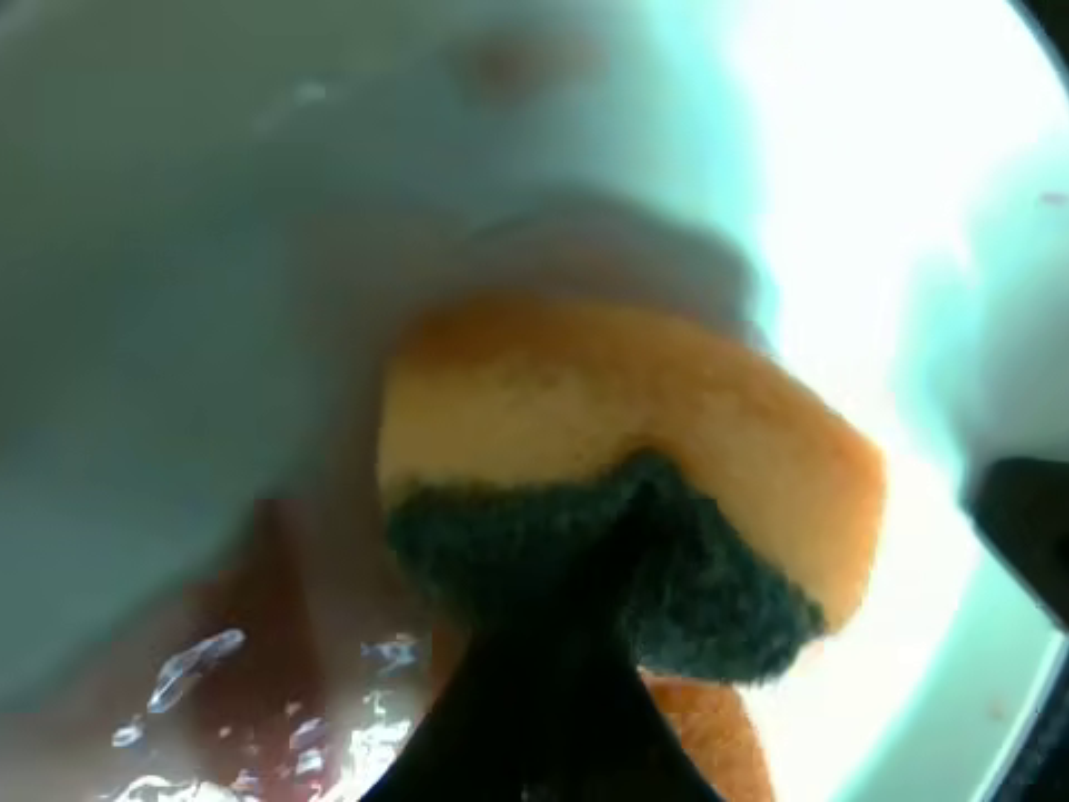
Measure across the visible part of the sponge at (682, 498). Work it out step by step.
Real size ≈ 8.1 cm
Edge pixels: (381, 425), (874, 545)
Size in the image = √((874 - 381)² + (545 - 425)²) = 507 px
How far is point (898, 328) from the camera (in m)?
0.12
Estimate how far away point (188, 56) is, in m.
0.08
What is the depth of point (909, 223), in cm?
12.4
